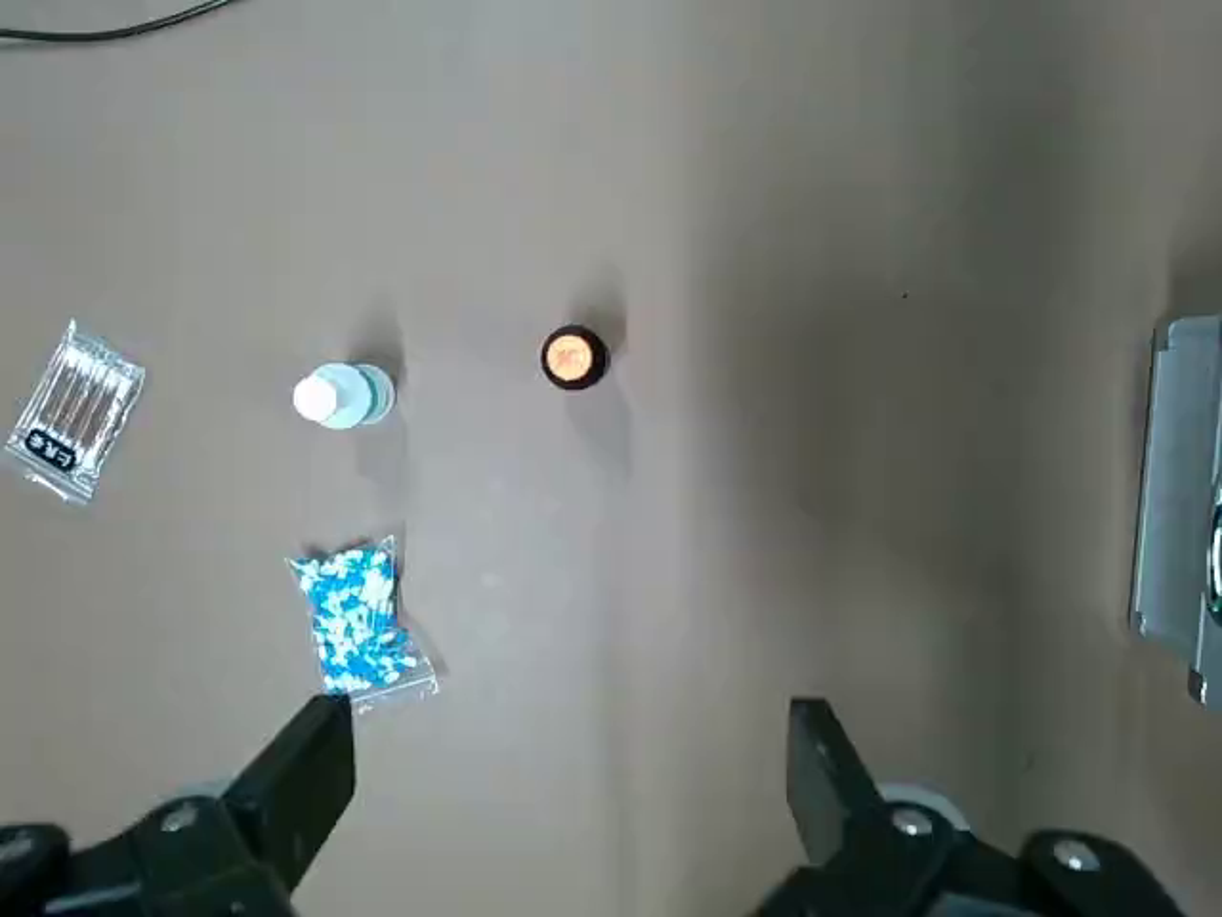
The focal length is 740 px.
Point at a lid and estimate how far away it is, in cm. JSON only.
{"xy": [1175, 501], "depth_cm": 53.7}
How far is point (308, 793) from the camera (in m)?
0.12
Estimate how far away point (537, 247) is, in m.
0.56
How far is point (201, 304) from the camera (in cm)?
57.4
